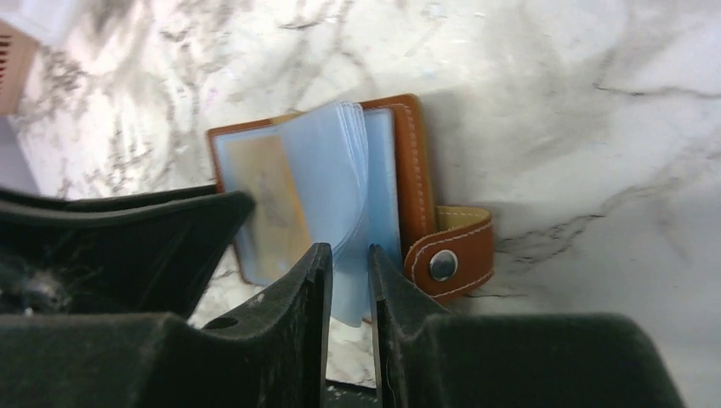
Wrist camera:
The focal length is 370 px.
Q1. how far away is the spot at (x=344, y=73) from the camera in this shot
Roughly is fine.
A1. About 16 cm

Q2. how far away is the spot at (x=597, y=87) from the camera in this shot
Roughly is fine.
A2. About 11 cm

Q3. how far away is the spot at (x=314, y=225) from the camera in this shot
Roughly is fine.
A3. About 18 cm

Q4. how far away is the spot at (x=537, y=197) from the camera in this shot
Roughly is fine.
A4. About 13 cm

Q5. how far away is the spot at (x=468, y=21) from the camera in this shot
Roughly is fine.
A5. About 12 cm

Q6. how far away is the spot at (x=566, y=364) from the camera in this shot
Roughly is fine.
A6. About 3 cm

